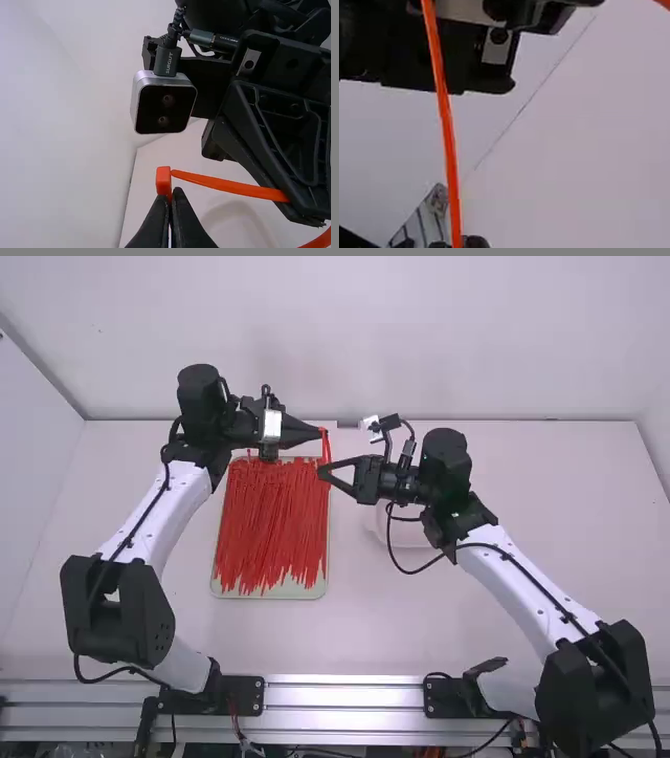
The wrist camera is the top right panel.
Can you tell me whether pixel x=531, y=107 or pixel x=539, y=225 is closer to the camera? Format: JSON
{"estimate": "pixel x=539, y=225"}

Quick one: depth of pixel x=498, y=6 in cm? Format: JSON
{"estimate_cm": 13.6}

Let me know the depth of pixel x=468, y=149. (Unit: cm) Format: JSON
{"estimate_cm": 86.3}

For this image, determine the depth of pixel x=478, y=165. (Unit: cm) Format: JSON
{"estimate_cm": 87.7}

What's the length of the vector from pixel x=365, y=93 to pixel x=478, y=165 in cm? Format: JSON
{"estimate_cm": 23.2}

